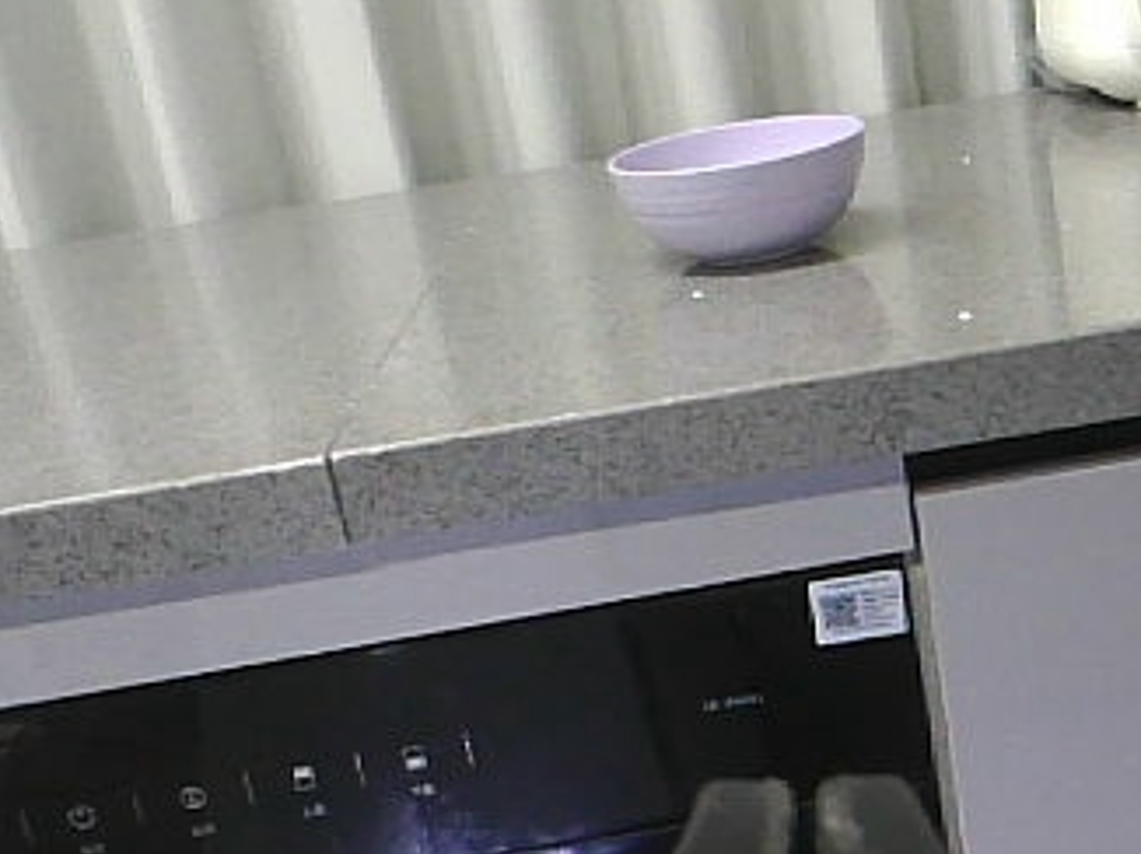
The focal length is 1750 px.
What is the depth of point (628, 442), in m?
0.70
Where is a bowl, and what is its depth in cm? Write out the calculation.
Location: (733, 194)
Endpoints: (628, 211), (859, 172)
Size in pixels = √((859 − 628)² + (211 − 172)²) = 234 px
Real size ≈ 11.7 cm
Distance from the camera = focal length × real size / size in pixels = 1750 × 11.7 / 234 = 87.5 cm
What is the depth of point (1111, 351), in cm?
70.2
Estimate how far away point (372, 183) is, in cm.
131.5
